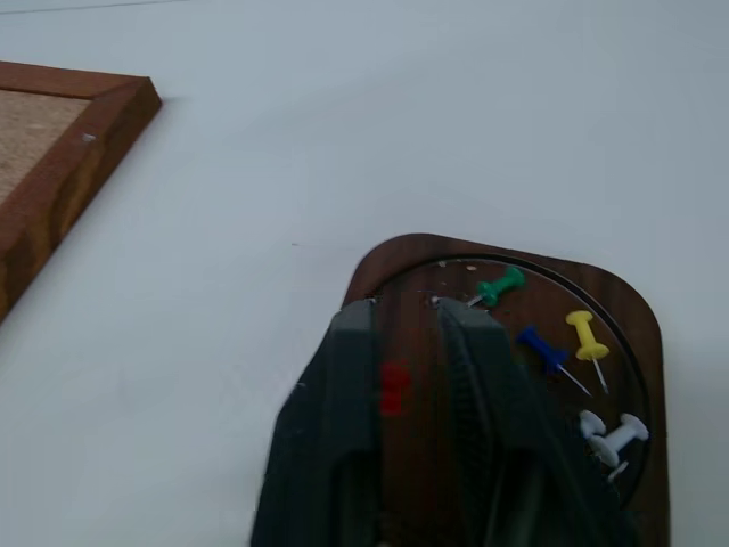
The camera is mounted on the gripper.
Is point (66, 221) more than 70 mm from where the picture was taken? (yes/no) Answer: yes
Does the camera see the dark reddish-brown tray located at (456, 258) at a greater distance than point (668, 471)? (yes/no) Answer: yes
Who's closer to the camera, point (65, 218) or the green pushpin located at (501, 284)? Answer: the green pushpin located at (501, 284)
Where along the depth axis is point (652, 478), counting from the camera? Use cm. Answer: roughly 11.3 cm
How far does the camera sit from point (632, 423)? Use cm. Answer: roughly 12.0 cm
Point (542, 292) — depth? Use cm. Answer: roughly 14.5 cm
